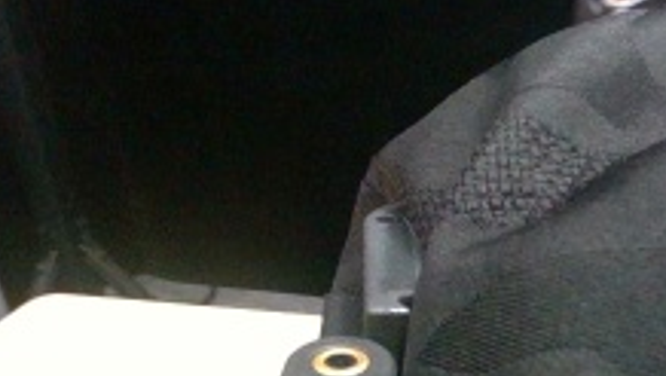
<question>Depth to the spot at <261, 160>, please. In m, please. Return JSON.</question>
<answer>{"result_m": 1.27}</answer>
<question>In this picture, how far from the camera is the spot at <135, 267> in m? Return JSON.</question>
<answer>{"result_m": 1.48}</answer>
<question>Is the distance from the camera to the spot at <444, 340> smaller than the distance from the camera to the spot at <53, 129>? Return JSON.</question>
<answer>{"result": true}</answer>
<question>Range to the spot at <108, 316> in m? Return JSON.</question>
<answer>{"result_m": 0.65}</answer>
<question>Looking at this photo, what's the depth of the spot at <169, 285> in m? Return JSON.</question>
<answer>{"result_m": 1.54}</answer>
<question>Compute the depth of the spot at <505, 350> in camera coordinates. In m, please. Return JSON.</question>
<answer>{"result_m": 0.07}</answer>
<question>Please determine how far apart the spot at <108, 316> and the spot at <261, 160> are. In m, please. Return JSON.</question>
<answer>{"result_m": 0.65}</answer>
